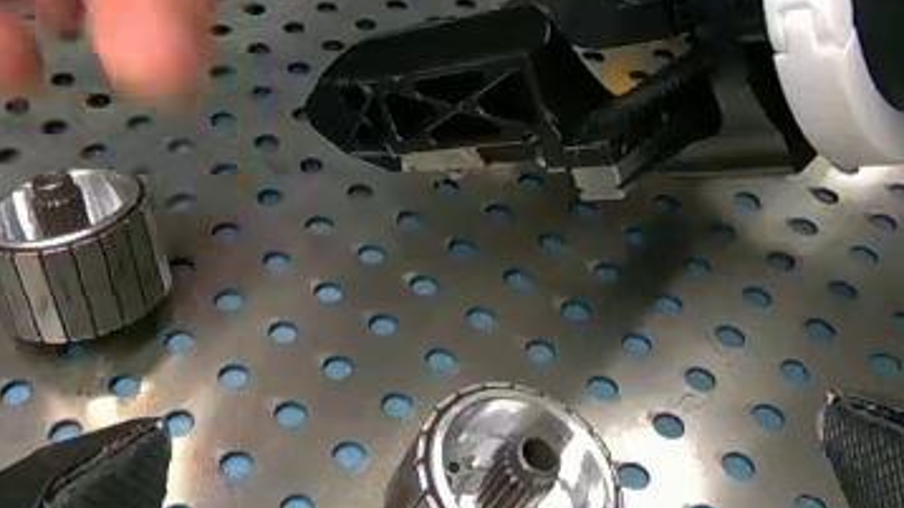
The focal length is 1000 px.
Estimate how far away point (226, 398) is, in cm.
19.1
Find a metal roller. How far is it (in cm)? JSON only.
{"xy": [71, 243], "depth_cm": 18.4}
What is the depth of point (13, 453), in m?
0.180
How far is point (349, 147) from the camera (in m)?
0.207
